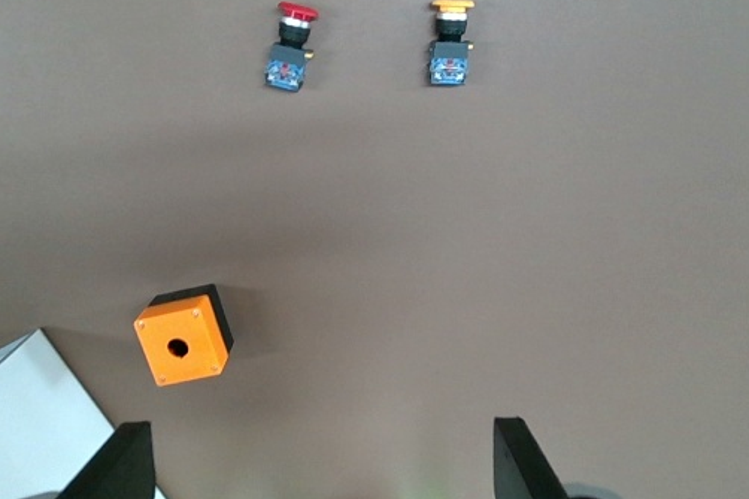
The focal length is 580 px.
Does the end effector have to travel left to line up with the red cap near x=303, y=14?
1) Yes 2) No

1

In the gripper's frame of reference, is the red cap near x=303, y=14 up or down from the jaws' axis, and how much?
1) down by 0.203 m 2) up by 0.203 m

2

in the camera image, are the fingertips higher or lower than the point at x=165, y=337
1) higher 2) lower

2

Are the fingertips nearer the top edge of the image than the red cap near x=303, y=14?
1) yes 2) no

2

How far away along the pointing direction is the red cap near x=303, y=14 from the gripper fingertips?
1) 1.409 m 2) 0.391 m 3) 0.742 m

2

